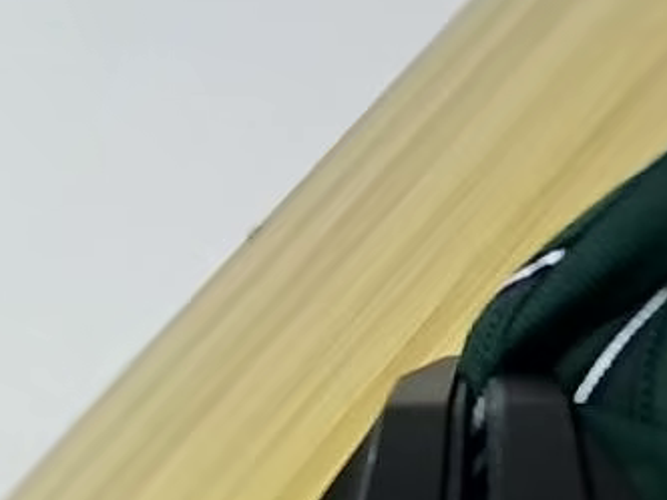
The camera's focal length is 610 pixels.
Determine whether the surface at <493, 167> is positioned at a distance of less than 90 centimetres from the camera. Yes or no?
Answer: yes
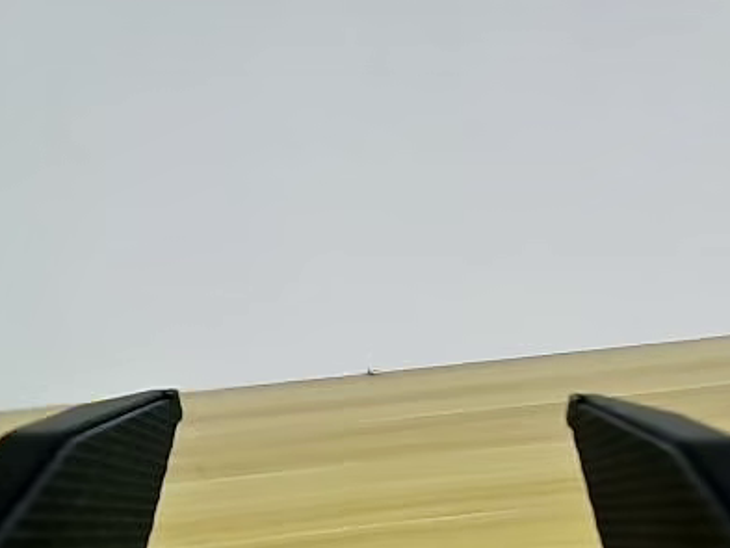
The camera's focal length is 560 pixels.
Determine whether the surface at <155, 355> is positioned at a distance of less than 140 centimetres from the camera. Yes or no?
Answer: yes
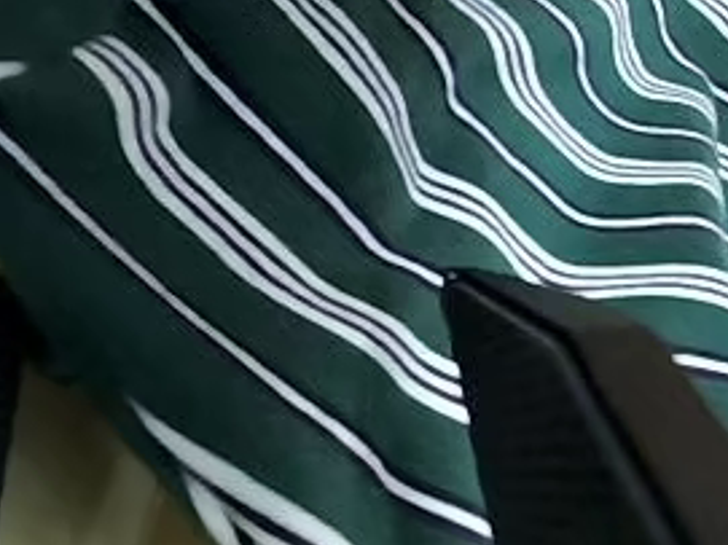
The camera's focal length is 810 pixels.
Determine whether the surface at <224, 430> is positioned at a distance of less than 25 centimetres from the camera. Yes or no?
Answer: yes
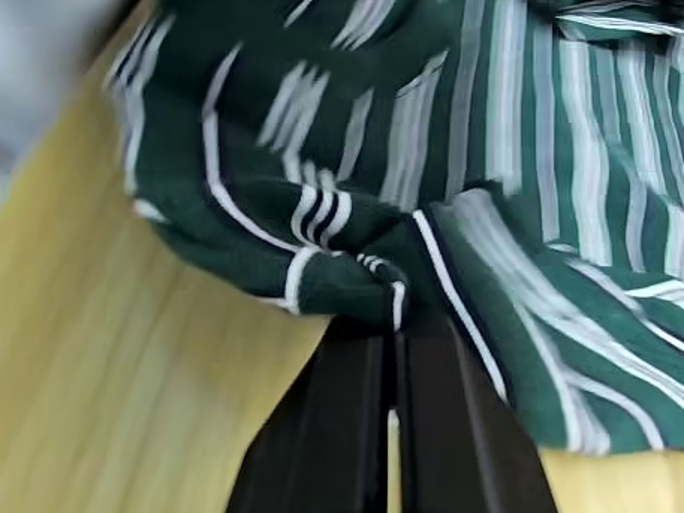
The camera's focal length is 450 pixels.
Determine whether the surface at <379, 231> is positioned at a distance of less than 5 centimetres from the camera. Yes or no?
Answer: no
